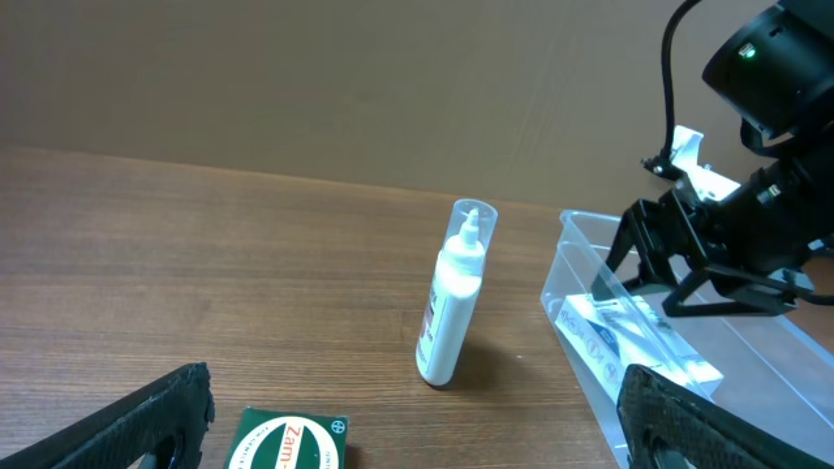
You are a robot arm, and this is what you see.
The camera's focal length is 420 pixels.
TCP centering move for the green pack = 0.071m to the left and 0.128m down
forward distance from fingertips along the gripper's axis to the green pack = 0.084m
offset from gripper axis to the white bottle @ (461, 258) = 0.029m to the right and 0.062m down
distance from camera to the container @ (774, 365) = 0.299m
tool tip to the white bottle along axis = 0.170m
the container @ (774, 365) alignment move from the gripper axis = 0.255m to the right and 0.143m down
